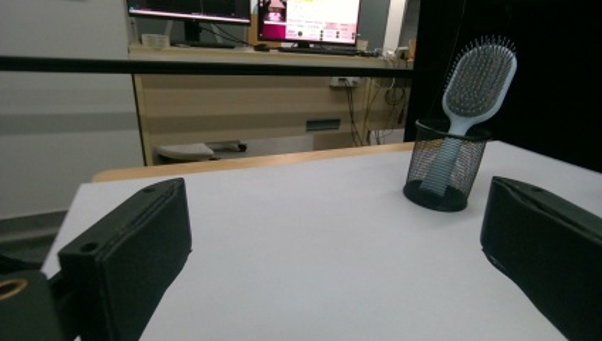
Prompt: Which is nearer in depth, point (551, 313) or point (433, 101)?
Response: Point (551, 313).

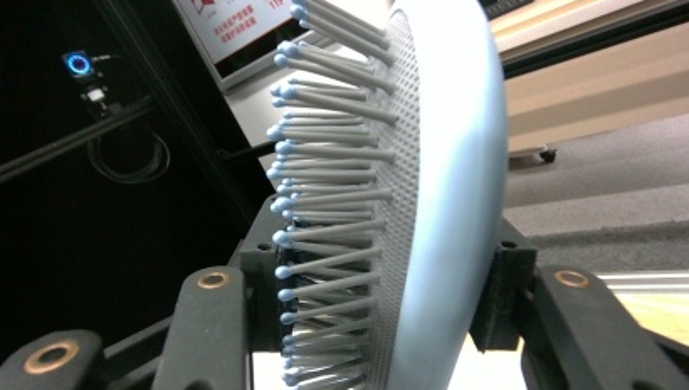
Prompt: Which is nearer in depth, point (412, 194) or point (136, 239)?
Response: Point (412, 194).

